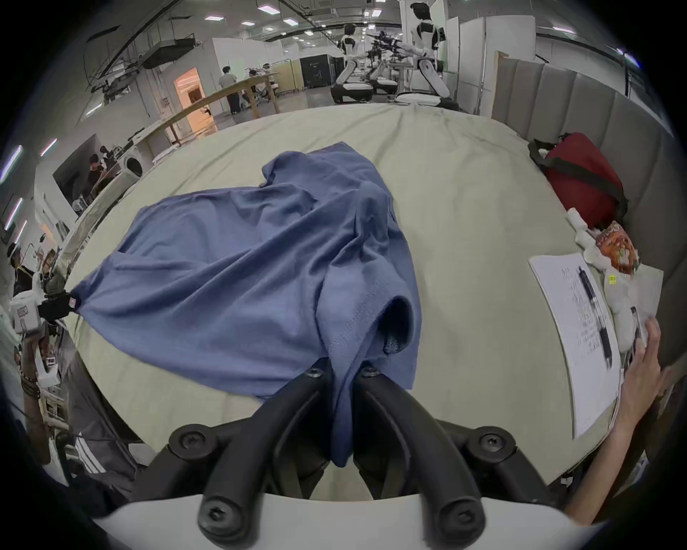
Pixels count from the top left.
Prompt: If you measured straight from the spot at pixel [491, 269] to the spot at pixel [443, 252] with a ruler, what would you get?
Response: 5.5 cm

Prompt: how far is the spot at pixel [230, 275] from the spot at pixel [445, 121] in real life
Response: 72.4 cm

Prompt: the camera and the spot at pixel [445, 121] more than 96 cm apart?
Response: nope

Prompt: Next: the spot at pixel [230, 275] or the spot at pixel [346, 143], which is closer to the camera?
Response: the spot at pixel [230, 275]

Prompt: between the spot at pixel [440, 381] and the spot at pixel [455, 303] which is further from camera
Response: the spot at pixel [455, 303]

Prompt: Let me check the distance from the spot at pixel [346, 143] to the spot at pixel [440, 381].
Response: 39.7 cm

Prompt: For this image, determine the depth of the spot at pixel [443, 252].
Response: 18.9 cm

